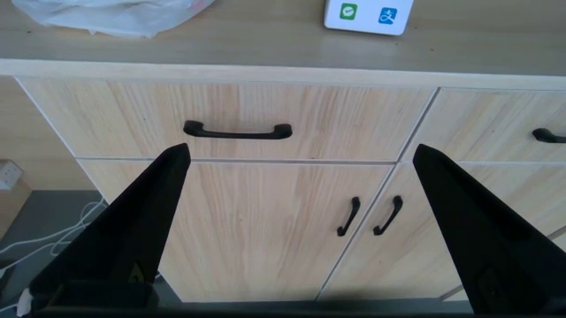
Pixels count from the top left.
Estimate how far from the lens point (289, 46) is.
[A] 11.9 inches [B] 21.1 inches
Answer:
[A]
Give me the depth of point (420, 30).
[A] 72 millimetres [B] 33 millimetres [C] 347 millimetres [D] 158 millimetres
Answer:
[C]
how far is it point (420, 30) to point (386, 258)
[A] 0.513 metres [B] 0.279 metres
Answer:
[A]
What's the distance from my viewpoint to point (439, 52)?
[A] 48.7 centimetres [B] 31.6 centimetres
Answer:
[B]
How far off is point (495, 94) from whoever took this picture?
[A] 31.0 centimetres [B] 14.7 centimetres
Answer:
[A]
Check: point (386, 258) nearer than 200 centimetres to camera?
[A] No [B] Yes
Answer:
[B]
